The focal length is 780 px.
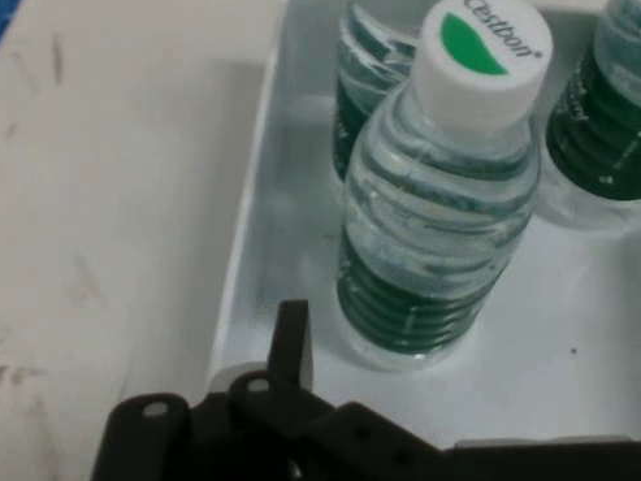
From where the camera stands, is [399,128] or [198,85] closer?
[399,128]

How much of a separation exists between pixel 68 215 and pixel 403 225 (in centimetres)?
21.1

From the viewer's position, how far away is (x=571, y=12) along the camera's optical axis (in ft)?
1.11

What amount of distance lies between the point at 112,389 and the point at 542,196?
8.42 inches

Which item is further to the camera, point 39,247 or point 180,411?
point 39,247

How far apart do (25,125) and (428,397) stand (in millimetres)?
242

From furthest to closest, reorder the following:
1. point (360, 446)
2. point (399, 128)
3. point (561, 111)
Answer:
1. point (561, 111)
2. point (399, 128)
3. point (360, 446)

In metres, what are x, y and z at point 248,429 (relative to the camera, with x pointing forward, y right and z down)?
(0.132, -0.012, 0.031)

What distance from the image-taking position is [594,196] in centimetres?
34.6

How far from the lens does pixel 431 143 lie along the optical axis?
0.666 ft

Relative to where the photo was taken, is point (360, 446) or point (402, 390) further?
point (402, 390)

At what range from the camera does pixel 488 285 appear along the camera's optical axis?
26.2cm

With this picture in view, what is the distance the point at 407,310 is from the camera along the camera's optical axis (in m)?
0.27

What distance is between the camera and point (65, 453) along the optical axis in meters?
0.33

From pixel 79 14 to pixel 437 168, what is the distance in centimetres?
30.5

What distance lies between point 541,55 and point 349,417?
0.340 feet

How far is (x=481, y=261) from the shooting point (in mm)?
237

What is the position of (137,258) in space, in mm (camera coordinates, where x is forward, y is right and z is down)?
(371, -85, 8)

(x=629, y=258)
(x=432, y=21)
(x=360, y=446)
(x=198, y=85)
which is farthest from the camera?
(x=198, y=85)

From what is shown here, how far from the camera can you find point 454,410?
1.100 ft

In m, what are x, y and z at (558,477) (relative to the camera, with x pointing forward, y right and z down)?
(0.111, 0.033, 0.033)

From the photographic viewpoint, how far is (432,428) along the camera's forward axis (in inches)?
13.07

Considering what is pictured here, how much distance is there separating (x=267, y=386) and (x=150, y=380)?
8.54 inches
